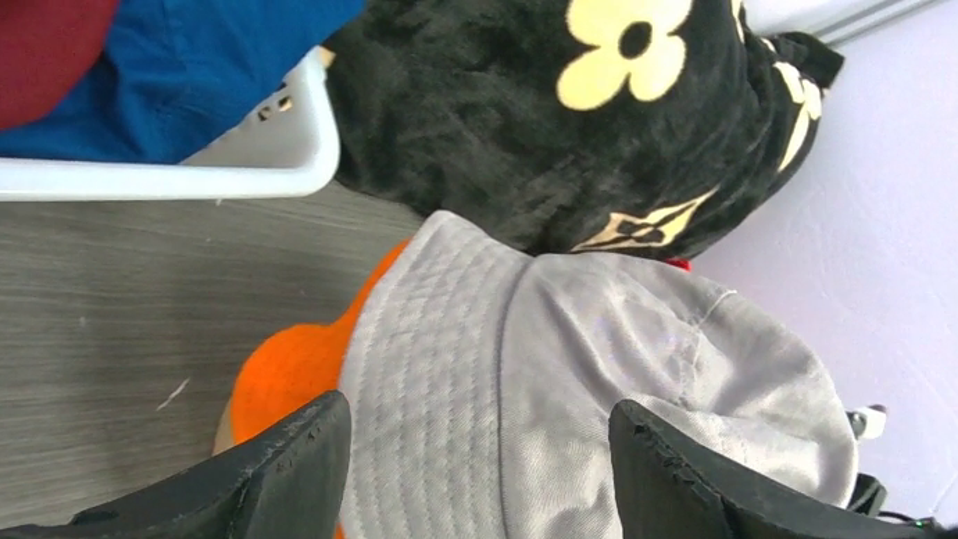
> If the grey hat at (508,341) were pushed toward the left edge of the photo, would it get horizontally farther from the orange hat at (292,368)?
no
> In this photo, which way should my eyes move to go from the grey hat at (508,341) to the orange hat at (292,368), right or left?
left
